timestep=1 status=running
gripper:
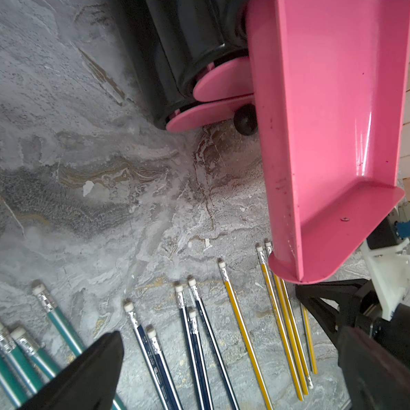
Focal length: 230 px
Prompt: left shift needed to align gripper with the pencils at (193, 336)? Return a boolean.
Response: True

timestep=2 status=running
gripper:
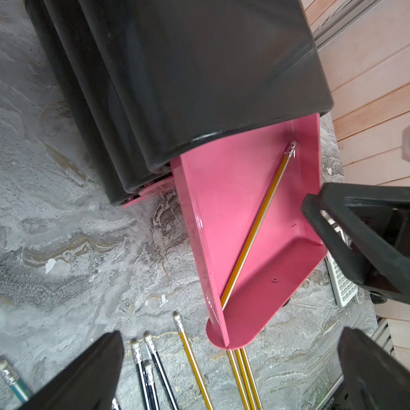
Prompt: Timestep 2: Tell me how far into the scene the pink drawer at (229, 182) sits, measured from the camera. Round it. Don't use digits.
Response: Twenty centimetres.

